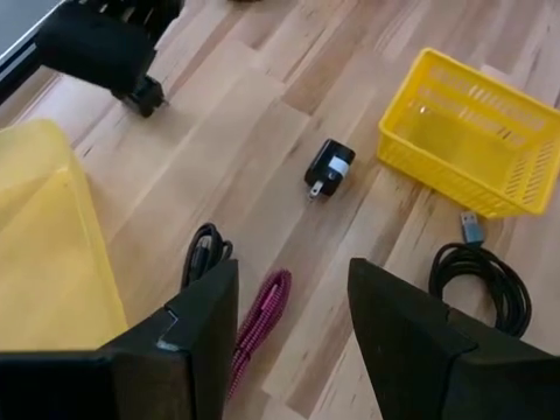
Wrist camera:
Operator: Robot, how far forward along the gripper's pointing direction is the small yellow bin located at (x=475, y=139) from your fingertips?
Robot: Approximately 12.3 inches.
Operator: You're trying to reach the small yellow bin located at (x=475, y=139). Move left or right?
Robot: Easy: right.
